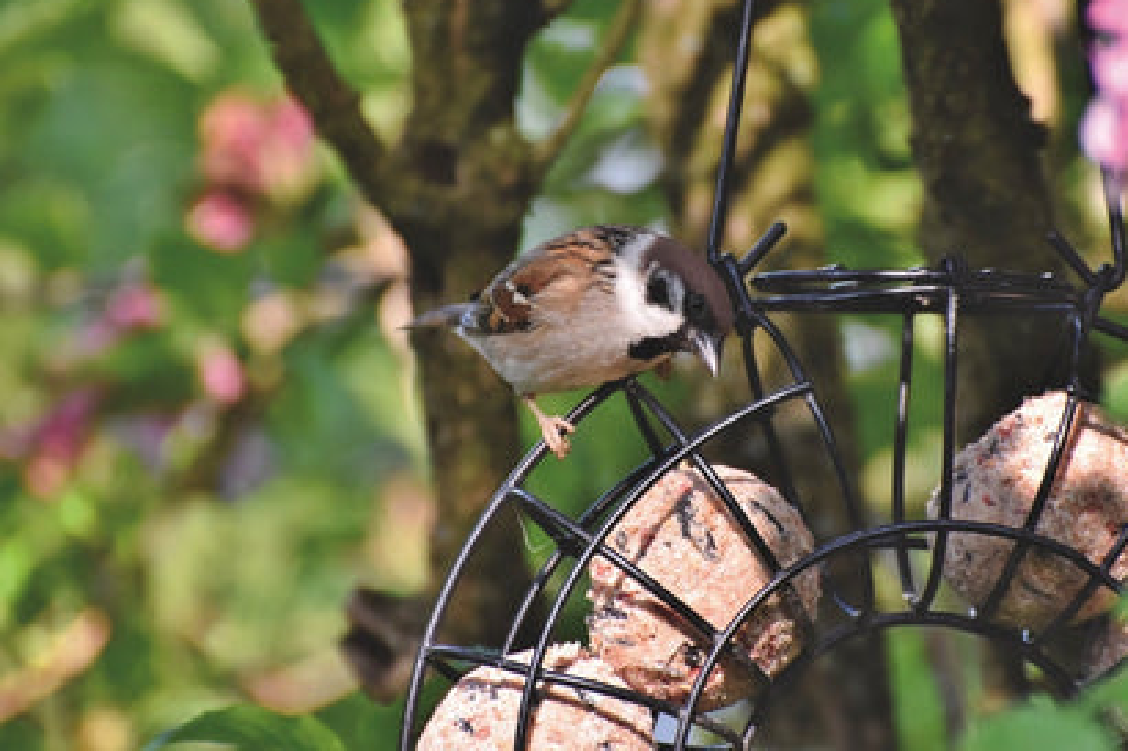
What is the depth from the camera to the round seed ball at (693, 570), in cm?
445.6
